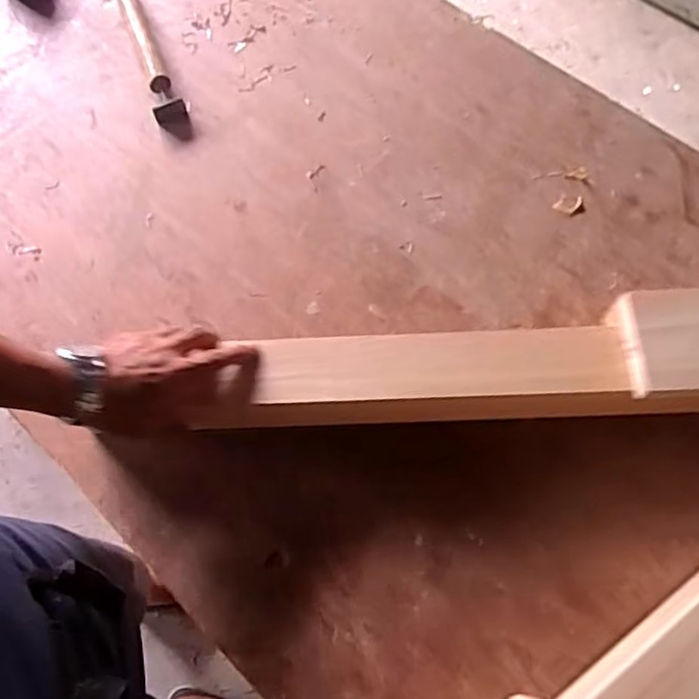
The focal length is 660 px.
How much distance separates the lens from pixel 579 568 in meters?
0.683

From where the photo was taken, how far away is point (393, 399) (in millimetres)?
665

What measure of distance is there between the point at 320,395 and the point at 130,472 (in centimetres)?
23.7

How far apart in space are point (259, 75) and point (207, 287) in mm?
369

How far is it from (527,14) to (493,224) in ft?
5.665

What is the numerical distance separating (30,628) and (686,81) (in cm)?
230.5

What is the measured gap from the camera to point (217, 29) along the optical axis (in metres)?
1.043

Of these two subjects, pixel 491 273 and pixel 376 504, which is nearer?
pixel 376 504

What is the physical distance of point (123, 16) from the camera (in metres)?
1.029

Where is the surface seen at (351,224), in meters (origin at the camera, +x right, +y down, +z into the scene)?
(0.001, -0.163, 0.864)

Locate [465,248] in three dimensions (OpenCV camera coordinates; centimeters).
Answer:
(14.4, -12.6, 84.0)

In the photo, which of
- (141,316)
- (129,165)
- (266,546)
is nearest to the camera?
(266,546)

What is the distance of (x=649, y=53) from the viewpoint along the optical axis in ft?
6.976

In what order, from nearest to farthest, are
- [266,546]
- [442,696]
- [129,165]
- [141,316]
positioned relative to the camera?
[442,696] → [266,546] → [141,316] → [129,165]

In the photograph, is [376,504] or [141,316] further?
[141,316]

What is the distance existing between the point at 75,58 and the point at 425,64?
0.545 metres

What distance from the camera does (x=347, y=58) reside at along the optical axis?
99.1 centimetres

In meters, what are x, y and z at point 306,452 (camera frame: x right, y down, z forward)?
(-0.049, 0.116, 0.734)

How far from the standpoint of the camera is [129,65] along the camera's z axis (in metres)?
0.996

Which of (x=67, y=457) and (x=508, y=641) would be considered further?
(x=67, y=457)

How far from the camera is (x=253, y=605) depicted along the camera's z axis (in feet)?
2.153

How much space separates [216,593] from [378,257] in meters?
0.446

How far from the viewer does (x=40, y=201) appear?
2.897ft
